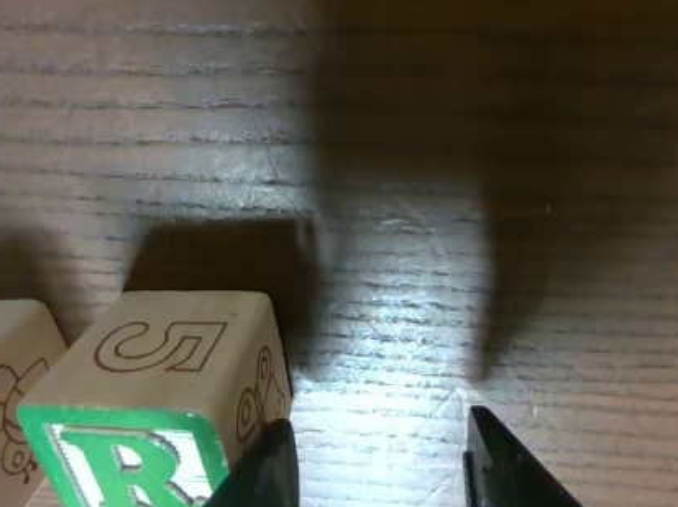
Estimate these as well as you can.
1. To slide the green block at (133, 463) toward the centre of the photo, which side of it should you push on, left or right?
left
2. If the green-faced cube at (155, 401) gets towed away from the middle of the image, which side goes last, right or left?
right
